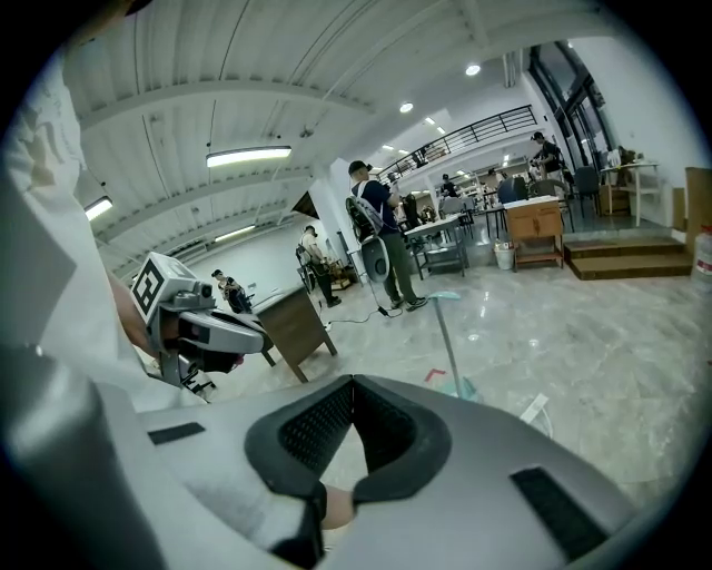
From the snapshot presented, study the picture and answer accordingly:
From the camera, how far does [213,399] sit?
4.839 ft

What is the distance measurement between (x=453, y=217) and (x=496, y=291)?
1.207 metres

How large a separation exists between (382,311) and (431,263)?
50.61 inches

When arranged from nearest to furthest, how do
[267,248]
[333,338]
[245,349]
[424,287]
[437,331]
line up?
[245,349] < [437,331] < [333,338] < [424,287] < [267,248]

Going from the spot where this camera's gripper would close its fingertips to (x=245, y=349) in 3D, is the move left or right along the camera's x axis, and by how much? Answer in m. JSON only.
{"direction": "left", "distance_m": 0.122}

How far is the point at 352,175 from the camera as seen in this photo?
1.519m

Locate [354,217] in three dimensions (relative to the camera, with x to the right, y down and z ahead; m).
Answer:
(-0.003, -0.738, 1.591)

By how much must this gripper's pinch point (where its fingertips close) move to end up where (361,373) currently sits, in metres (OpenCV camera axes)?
(0.057, 0.581, 1.135)

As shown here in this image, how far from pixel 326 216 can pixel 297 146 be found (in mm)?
1709

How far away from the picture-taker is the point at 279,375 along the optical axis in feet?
5.195

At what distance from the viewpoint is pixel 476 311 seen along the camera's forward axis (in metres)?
1.305

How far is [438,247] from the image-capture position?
2.201 m

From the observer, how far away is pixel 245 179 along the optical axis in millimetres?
2331

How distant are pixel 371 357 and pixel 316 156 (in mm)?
3570

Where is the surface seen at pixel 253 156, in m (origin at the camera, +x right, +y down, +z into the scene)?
(-1.299, -1.738, 1.623)

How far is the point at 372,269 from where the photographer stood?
1.702 m

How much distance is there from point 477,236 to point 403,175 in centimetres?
538.0

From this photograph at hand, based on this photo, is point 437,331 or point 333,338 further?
point 333,338

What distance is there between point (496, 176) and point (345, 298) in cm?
640.6

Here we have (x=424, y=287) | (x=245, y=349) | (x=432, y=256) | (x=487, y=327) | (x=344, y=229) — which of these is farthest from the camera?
(x=344, y=229)

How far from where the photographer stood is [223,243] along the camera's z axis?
4011 millimetres

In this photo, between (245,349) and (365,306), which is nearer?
(245,349)

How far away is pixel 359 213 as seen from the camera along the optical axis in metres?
1.490

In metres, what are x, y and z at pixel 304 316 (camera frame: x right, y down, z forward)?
(-0.425, 0.208, 1.384)

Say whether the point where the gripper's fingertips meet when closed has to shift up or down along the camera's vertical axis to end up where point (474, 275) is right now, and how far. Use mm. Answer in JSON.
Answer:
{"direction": "up", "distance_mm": 266}

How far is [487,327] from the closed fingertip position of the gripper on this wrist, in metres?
1.422

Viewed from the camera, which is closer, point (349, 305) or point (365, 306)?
point (365, 306)
